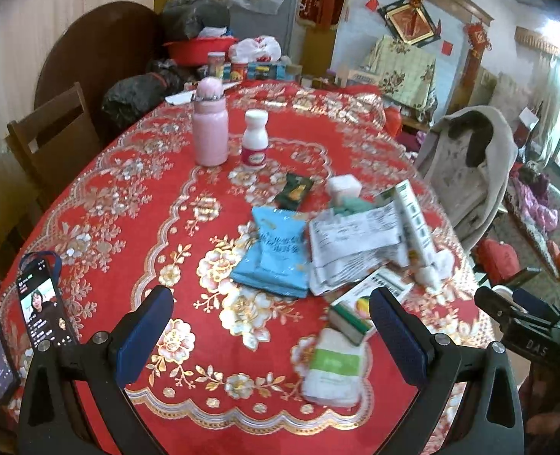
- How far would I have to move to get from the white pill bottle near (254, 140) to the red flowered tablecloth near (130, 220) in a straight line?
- That's roughly 25.1 centimetres.
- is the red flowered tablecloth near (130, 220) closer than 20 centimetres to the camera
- Nope.
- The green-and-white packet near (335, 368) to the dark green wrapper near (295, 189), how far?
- I'd say 27.4 centimetres.
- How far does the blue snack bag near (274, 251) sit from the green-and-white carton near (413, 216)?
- approx 18.7 centimetres
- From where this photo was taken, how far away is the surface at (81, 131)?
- It's 61.7 centimetres away.
